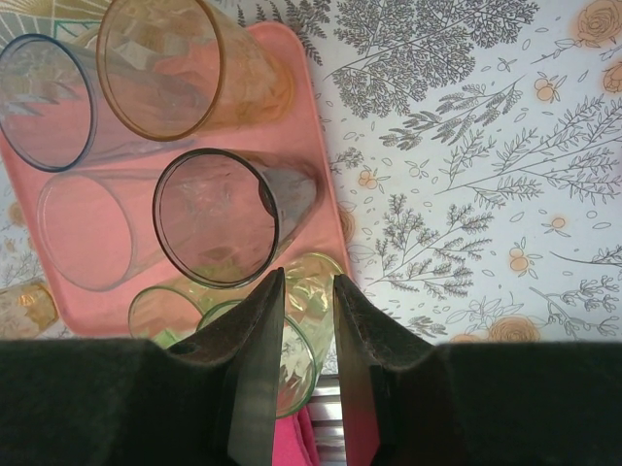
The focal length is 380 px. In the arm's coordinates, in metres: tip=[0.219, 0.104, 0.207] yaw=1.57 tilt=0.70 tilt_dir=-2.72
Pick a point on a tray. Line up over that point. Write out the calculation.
Tray: at (91, 313)
Spot straight below the gripper: (386, 203)
Offset right in the image ≈ -0.353 m
Offset up in the image ≈ -0.153 m
Image right, in the arm's axes = (cos(yaw), sin(yaw)) = (cos(1.57), sin(1.57)) = (0.001, 1.000)
Image up, in the arm's axes = (-sin(yaw), cos(yaw)) = (-1.000, 0.001)
Move = offset right × image right + offset up × image up = -0.353 × (0.001, 1.000) + (-0.153) × (-1.000, 0.001) = (0.153, -0.353) m
Goal = tip + move = (0.219, 0.104) + (0.153, -0.353) = (0.372, -0.249) m
Length of the move = √(0.153² + (-0.353)²) = 0.385 m
Lined up to begin with (within 0.02 m)? 0.385 ≥ 0.02, so no
